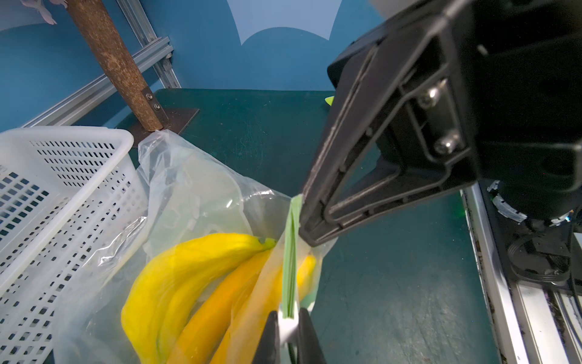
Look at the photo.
Out of the dark green mat @ (252, 141) and the flat green zip strip @ (291, 252), the one further from the camera is the dark green mat.
From the lens, the white holey plastic basket @ (62, 176) is about 33.9 cm away.
The surface at (442, 267) has a depth from the camera of 22.4 cm.
Between the surface at (309, 343) and the surface at (180, 13), the one that lies farther from the camera is the surface at (180, 13).
Out of the surface at (484, 286) and the surface at (514, 49), closest to the camera is the surface at (514, 49).
Looking at the surface at (439, 322) and the surface at (513, 218), what sits nearer the lens is the surface at (439, 322).
